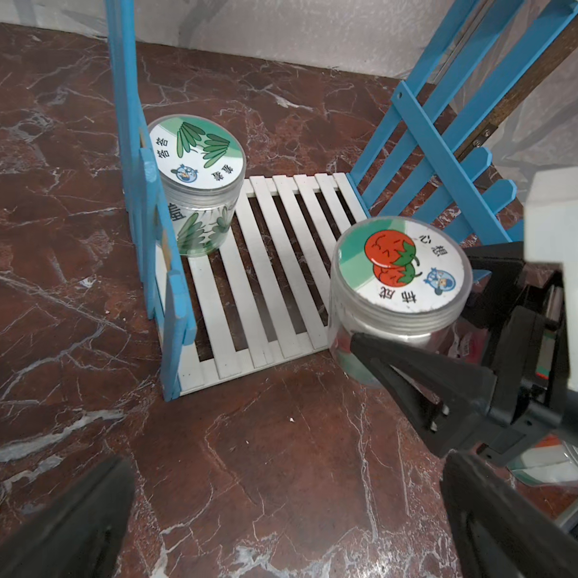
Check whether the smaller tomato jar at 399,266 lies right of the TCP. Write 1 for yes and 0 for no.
1
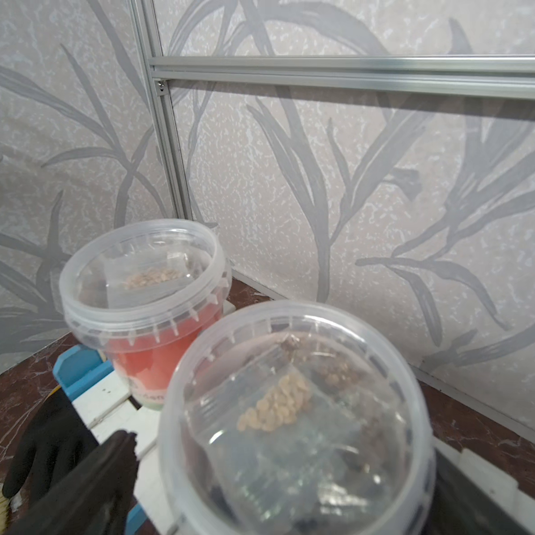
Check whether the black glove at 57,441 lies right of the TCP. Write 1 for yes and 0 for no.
0
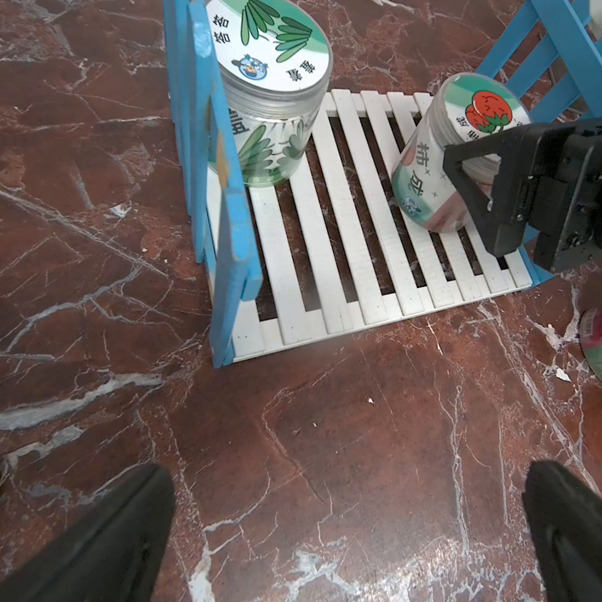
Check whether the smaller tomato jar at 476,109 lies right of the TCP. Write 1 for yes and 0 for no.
1
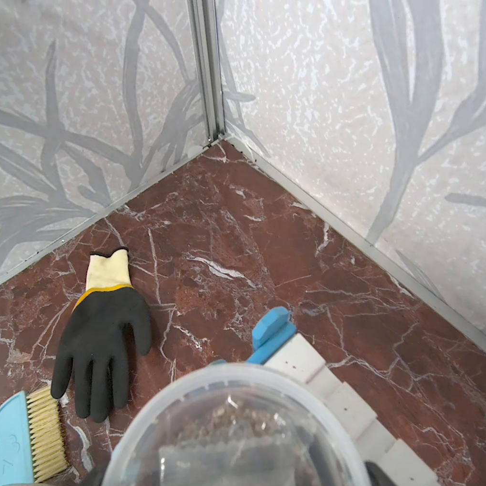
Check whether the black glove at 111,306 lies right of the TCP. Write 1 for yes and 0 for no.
0
